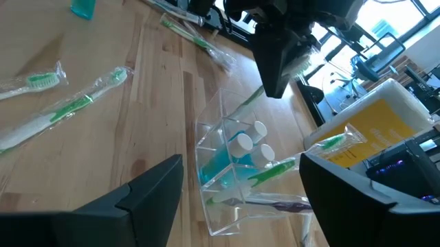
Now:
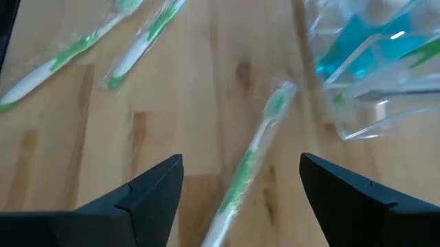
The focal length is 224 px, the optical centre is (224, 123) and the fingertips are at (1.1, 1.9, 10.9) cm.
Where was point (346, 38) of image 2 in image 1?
[218, 159]
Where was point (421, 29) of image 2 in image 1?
[257, 165]
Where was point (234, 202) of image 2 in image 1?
out of view
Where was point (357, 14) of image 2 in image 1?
[226, 145]
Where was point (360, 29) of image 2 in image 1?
[227, 156]
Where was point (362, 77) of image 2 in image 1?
[226, 188]
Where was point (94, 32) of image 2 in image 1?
out of view
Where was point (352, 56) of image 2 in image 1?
[221, 173]
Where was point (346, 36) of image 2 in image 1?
[218, 158]
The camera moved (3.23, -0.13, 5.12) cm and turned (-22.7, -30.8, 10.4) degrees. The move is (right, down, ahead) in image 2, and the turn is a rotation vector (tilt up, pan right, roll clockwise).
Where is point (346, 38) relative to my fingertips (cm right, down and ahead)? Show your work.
Match in image 1: (218, 159)
Lens distortion: small, but there's too little parallax to triangulate reliably
Depth: about 19.0 cm
Right of the camera = (x - centre x) * depth / focal length = (346 - 224) * 19.0 / 224 = 10.3 cm
Down from the camera = (y - centre y) * depth / focal length = (38 - 123) * 19.0 / 224 = -7.2 cm
Offset = (right, down, depth) - fingertips = (10.3, -7.2, 19.0) - (1.1, 1.9, 10.9) = (9.2, -9.1, 8.1) cm
Would closing now pinch that exact spot? no
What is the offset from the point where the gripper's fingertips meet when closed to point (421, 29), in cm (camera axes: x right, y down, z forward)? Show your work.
Match in image 1: (257, 165)
Lens distortion: small
Corrected for the turn = (257, 165) rotated by (22.7, 30.8, -10.4) degrees = (410, 50)
Disparity in y = 50 - 29 = 21 px
Pixels from centre = 50 - 123 = -73 px
Depth = (focal length * move down - pixels from centre * move ahead) / disparity = (224 * (-0.13) - (-73) * 5.12) / 21 = (-29.12 - (-373.76)) / 21 = 344.64 / 21 = 16.4 cm
Right of the camera: about 14.6 cm
Down from the camera: about -6.9 cm
Offset = (right, down, depth) - fingertips = (14.6, -6.9, 16.4) - (1.1, 1.9, 10.9) = (13.5, -8.8, 5.5) cm
Would closing now pinch that exact spot? no
